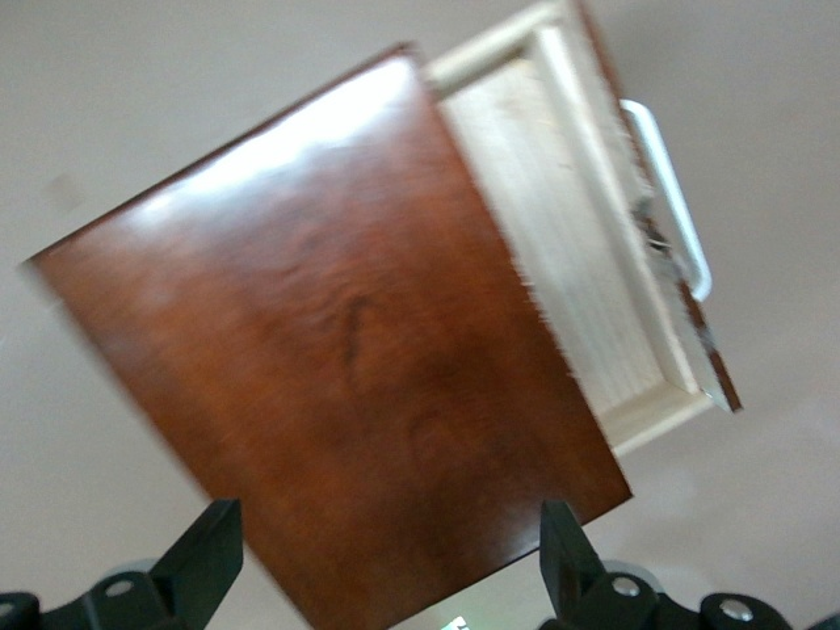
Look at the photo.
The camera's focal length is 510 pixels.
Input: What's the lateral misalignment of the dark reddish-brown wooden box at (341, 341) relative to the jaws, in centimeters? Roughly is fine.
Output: 4 left
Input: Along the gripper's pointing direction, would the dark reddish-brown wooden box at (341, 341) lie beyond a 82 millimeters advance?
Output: Yes.
